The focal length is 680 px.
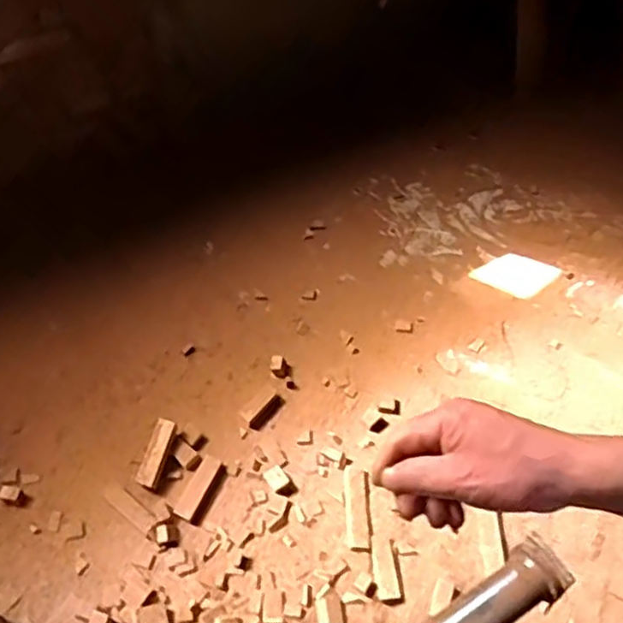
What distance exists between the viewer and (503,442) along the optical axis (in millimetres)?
427

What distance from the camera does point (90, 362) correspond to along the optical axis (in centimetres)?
151.9

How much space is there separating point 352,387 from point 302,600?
0.45m

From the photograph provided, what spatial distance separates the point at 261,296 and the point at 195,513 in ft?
1.73

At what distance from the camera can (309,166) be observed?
6.390 feet

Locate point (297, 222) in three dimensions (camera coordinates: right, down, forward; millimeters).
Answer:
(-38, -238, 1784)

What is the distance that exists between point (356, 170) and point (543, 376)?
0.80m

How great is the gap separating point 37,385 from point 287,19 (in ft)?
3.69

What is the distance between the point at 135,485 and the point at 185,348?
32.6 centimetres

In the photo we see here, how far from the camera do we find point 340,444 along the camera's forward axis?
1.43m

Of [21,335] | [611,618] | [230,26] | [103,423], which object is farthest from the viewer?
[230,26]

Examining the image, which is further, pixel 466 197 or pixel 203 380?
pixel 466 197

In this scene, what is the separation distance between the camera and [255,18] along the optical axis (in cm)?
174.8

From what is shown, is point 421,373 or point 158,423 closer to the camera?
point 158,423

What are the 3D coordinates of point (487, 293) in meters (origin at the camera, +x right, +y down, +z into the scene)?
(0.428, -0.045, 1.686)

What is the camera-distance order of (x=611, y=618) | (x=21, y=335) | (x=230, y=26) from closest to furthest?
1. (x=611, y=618)
2. (x=21, y=335)
3. (x=230, y=26)

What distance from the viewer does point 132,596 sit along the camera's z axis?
1235 mm

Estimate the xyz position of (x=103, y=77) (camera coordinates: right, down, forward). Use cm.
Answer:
(-51.0, -57.2, 159.9)

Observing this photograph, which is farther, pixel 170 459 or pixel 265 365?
pixel 265 365

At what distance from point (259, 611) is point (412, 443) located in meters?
0.90

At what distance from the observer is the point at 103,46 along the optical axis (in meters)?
1.54

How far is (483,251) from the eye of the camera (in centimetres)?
176.0

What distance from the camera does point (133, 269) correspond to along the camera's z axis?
1679 mm
